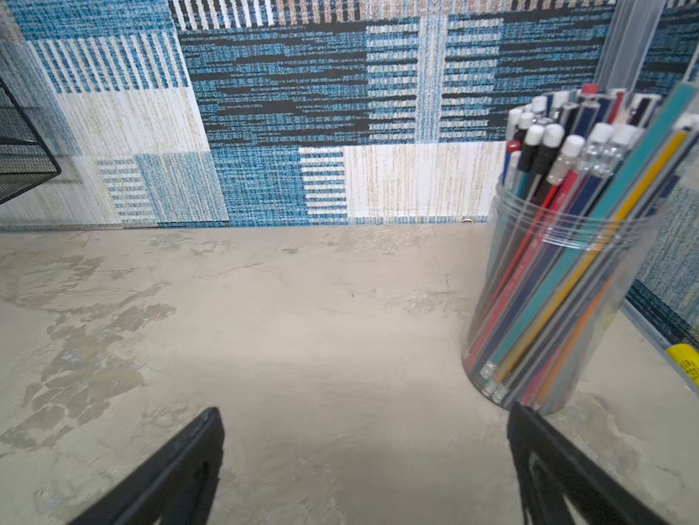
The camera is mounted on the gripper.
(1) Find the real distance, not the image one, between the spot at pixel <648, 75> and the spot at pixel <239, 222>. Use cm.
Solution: I get 59.1 centimetres.
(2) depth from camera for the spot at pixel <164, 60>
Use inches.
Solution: Around 16.6 inches.
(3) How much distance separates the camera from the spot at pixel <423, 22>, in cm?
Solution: I'd say 37.2 centimetres.
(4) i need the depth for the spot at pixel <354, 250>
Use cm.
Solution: Around 40.7 centimetres.
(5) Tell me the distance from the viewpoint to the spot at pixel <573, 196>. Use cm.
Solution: The spot at pixel <573, 196> sits about 13.2 centimetres away.
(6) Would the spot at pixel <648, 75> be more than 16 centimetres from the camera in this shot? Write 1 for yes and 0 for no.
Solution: 1
